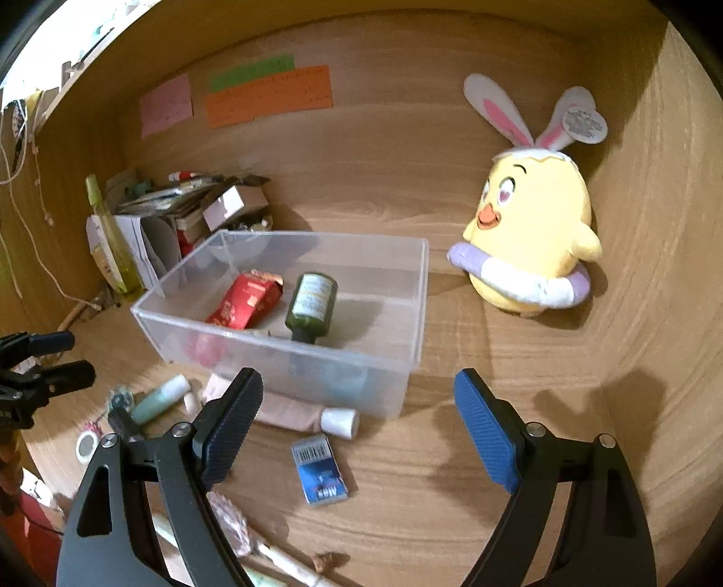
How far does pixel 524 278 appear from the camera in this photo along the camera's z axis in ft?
0.658

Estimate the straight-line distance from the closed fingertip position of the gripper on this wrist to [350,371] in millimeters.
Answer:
39

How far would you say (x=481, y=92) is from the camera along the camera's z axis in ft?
0.756

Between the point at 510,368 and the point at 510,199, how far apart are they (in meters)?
0.155

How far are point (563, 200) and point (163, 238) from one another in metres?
0.472

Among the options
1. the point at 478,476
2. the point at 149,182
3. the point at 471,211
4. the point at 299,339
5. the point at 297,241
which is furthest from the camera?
the point at 149,182

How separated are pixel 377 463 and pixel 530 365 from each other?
16.7cm

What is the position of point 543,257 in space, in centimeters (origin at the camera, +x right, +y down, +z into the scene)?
(16.3, -3.7, 20.1)

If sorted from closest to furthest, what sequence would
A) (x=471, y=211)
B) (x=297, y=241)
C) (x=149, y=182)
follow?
(x=297, y=241)
(x=471, y=211)
(x=149, y=182)

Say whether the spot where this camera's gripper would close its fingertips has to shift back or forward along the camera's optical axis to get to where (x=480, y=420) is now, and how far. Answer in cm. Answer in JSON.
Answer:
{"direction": "back", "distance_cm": 4.7}

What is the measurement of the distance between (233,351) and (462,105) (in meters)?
0.361

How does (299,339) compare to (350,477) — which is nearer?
(350,477)

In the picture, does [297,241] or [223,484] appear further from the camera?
[297,241]

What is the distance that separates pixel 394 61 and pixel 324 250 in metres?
0.257

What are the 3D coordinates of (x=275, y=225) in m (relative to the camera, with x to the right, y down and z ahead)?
(-0.128, -0.119, 0.427)

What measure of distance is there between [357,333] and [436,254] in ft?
0.609

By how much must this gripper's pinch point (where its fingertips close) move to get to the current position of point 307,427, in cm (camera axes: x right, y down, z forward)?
(-3.5, 5.4, 5.3)

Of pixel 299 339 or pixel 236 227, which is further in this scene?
pixel 236 227

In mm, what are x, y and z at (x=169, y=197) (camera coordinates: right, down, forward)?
(-253, -139, 299)

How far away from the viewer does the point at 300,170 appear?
364mm

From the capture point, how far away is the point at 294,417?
0.629 feet

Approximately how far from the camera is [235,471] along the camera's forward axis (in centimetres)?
16.5

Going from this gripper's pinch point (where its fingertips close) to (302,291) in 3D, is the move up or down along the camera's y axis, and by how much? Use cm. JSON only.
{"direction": "up", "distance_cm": 4.4}

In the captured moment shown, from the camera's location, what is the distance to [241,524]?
125 millimetres

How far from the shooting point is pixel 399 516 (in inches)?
5.44

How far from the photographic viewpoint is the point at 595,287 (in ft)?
0.717

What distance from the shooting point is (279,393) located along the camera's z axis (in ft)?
0.710
